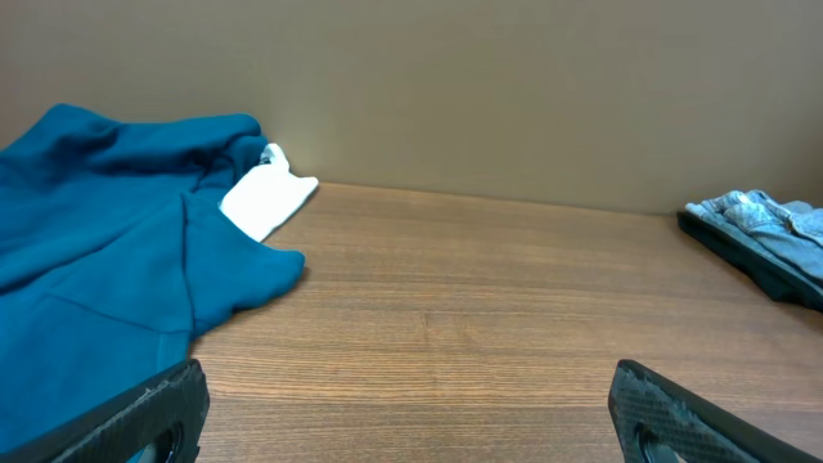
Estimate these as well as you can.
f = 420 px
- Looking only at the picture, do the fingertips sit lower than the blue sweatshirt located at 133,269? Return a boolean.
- True
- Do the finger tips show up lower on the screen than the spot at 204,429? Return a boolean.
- False
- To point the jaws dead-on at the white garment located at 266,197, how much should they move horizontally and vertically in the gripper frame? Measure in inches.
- 6.7 in left; 4.2 in down
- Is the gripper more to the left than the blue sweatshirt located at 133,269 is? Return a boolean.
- False
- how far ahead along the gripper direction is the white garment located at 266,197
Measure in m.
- 0.385 m
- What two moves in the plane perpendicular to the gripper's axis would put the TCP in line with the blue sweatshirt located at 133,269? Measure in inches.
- 8.6 in left; 3.8 in down
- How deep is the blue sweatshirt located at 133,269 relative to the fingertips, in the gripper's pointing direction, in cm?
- 20.6 cm
